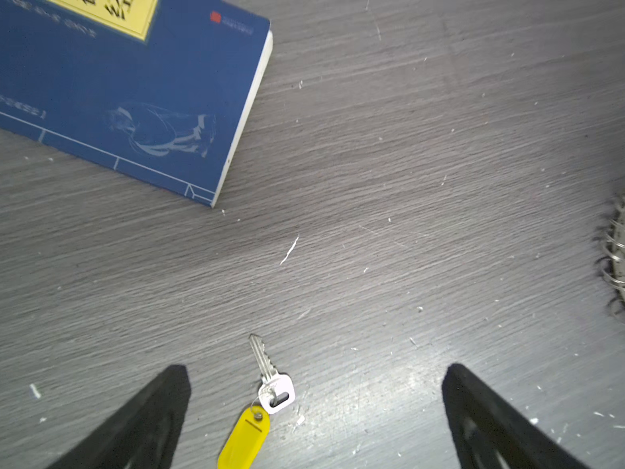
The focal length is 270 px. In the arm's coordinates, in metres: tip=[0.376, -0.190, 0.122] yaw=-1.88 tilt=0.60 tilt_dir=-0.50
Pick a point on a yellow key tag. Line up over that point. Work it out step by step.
Yellow key tag: at (245, 441)
Going straight down, the gripper lands at: (291, 321)
Error right in the image ≈ -0.033 m
Error up in the image ≈ -0.075 m
Image right, in the arm's axes = (cos(yaw), sin(yaw)) = (cos(-1.88), sin(-1.88)) = (-0.304, -0.953)
Image up, in the arm's axes = (-sin(yaw), cos(yaw)) = (0.953, -0.304)
Move = error right × image right + error up × image up = -0.033 × (-0.304, -0.953) + (-0.075) × (0.953, -0.304) = (-0.061, 0.054) m
New position = tip + move = (0.376, -0.190) + (-0.061, 0.054) = (0.315, -0.136) m
Length of the move = √((-0.061)² + 0.054²) = 0.081 m
Lined up to begin with (within 0.02 m)? 0.081 ≥ 0.02, so no
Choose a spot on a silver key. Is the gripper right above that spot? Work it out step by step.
Silver key: at (277, 389)
Going straight down, the gripper lands at: (291, 321)
Error right in the image ≈ -0.011 m
Error up in the image ≈ -0.045 m
Image right, in the arm's axes = (cos(yaw), sin(yaw)) = (cos(-1.88), sin(-1.88)) = (-0.304, -0.953)
Image up, in the arm's axes = (-sin(yaw), cos(yaw)) = (0.953, -0.304)
Move = error right × image right + error up × image up = -0.011 × (-0.304, -0.953) + (-0.045) × (0.953, -0.304) = (-0.040, 0.024) m
New position = tip + move = (0.376, -0.190) + (-0.040, 0.024) = (0.336, -0.166) m
Length of the move = √((-0.040)² + 0.024²) = 0.047 m
Lined up (within 0.02 m)? 0.047 ≥ 0.02, so no
